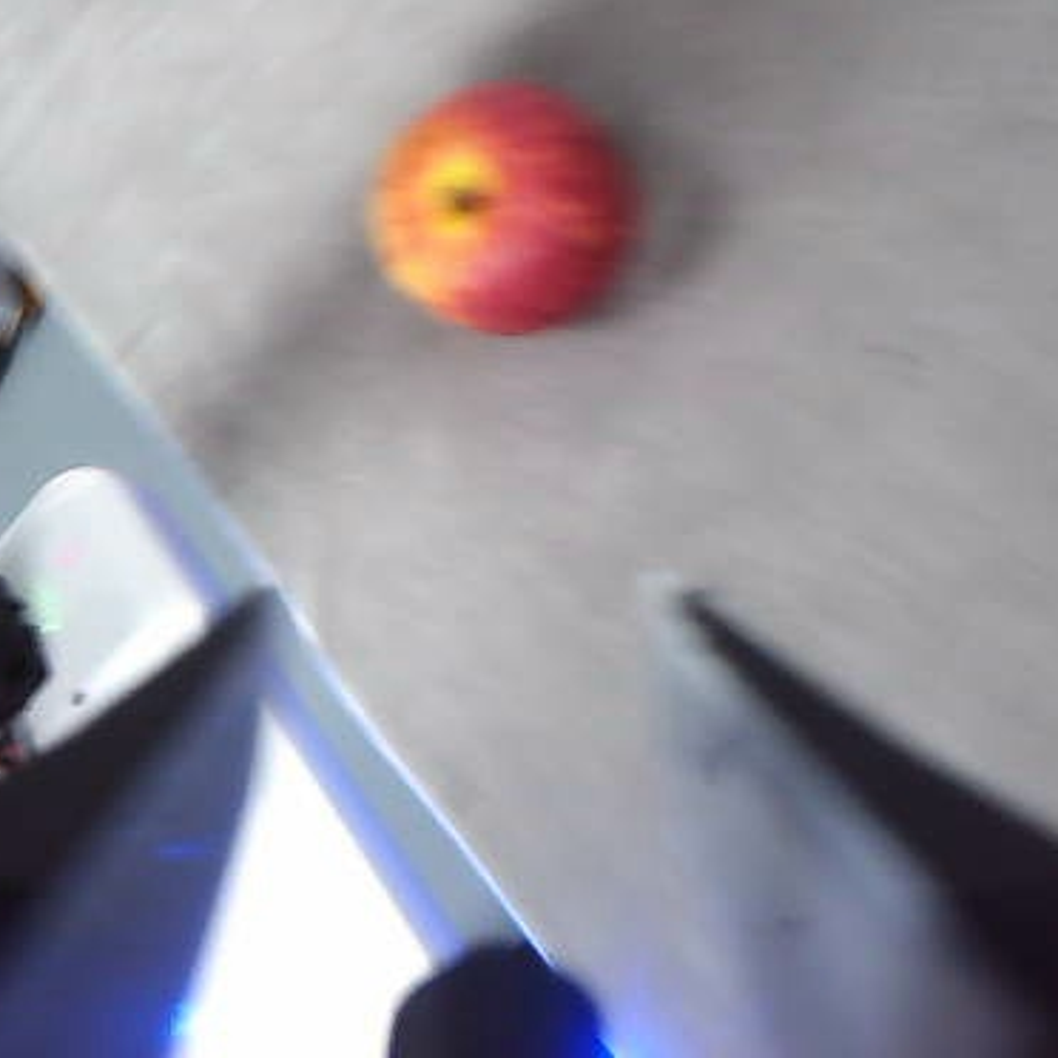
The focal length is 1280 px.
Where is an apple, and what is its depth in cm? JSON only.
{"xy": [504, 206], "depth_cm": 35.4}
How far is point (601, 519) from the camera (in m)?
0.374
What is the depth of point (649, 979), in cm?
32.7
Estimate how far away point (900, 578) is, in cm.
32.6
